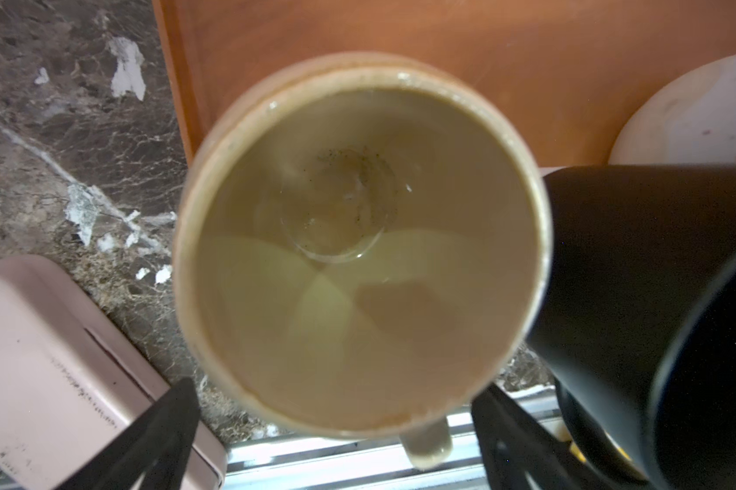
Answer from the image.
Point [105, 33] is 0.000 m above the counter.
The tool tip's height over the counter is 0.075 m.
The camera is 0.151 m above the counter.
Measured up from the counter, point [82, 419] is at 0.032 m.
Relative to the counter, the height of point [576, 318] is 0.084 m.
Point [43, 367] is 0.031 m above the counter.
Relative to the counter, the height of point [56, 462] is 0.032 m.
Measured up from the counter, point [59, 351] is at 0.030 m.
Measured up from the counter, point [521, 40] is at 0.000 m.
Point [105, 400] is 0.030 m above the counter.
